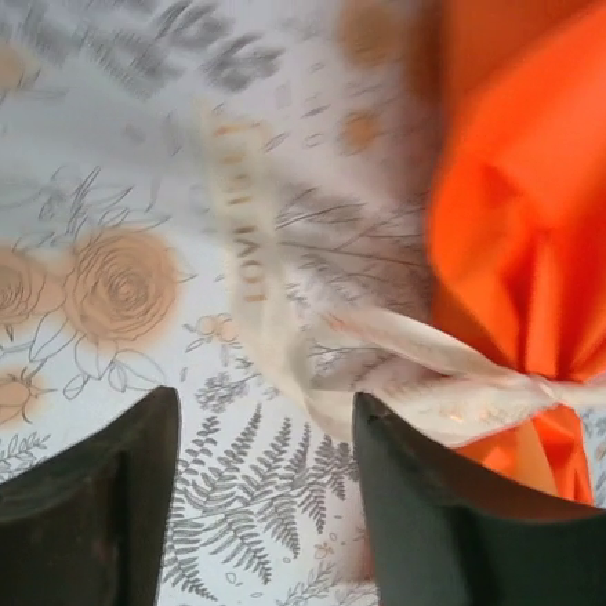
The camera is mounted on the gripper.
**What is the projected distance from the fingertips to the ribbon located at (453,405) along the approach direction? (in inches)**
Estimated 1.9 inches.

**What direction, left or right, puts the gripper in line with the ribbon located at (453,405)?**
Confirmed: right.

